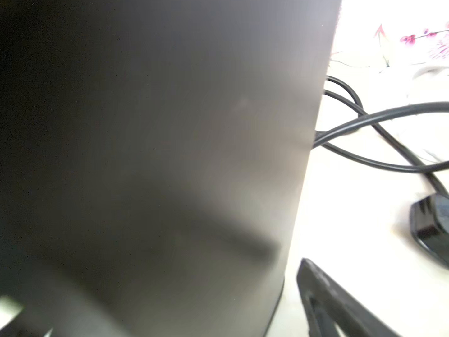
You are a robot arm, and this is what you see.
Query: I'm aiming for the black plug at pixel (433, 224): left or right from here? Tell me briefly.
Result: Right, judging by the image.
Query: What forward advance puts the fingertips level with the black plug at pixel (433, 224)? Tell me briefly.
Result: Roughly 0.052 meters.
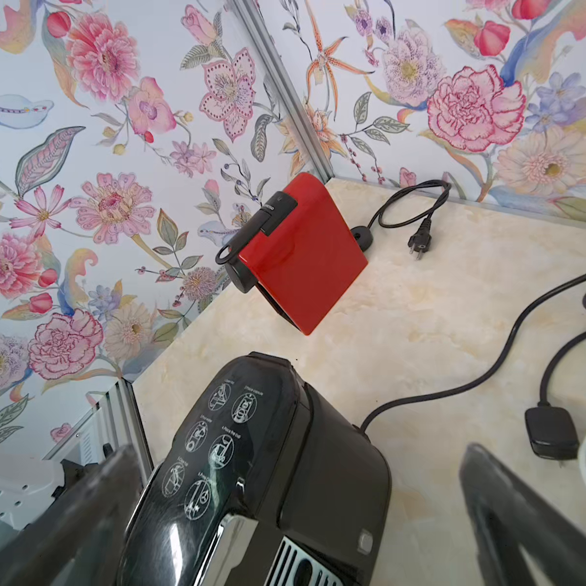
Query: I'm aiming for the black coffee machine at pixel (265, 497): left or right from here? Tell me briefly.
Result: Left, judging by the image.
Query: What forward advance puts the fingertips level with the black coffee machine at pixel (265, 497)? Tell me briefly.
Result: Roughly 0.080 meters.
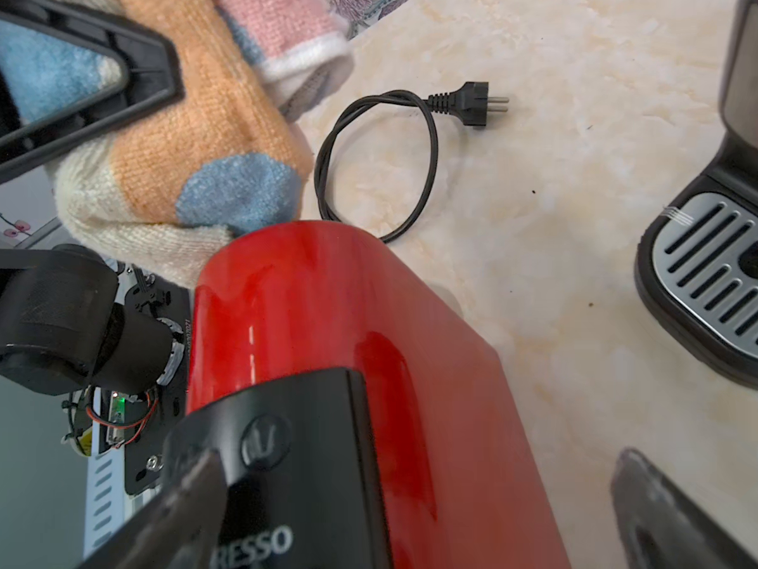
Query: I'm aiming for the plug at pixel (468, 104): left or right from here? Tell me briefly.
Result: Right, judging by the image.
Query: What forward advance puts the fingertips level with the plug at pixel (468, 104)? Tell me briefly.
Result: Roughly 0.330 meters.
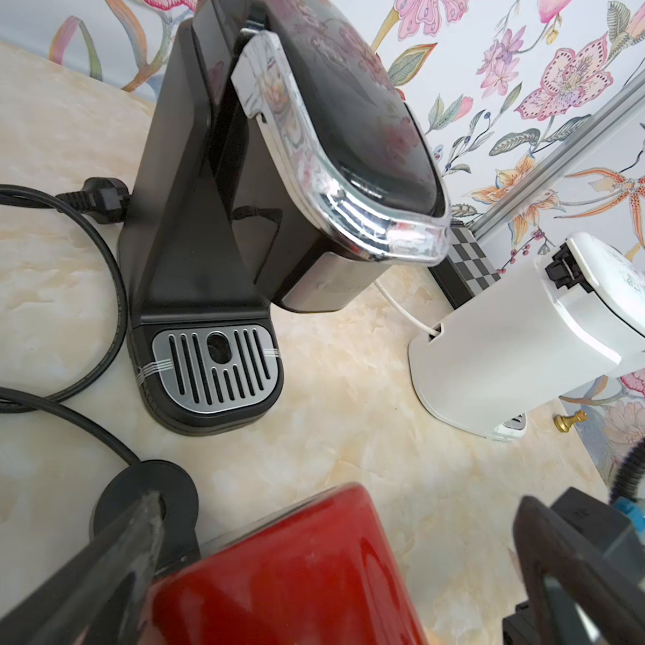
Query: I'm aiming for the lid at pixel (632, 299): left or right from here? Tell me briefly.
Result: Right, judging by the image.
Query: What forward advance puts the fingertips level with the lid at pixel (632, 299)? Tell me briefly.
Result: Roughly 0.228 meters.
